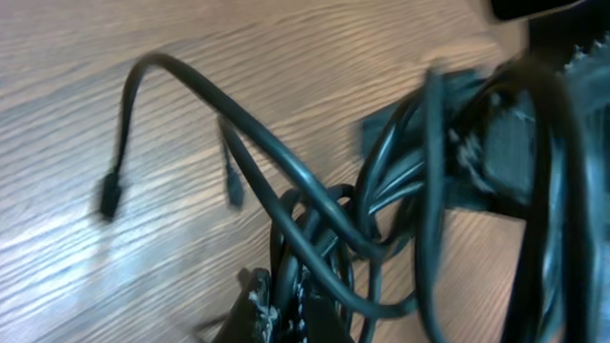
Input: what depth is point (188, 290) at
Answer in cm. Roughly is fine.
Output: Roughly 30 centimetres.
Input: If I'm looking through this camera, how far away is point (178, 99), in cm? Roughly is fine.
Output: Roughly 35 centimetres.
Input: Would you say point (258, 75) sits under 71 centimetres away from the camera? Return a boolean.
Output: True
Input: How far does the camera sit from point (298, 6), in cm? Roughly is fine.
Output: Roughly 48 centimetres.
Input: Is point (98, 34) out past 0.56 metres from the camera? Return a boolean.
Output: False
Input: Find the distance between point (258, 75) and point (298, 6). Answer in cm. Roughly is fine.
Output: Roughly 14 centimetres.
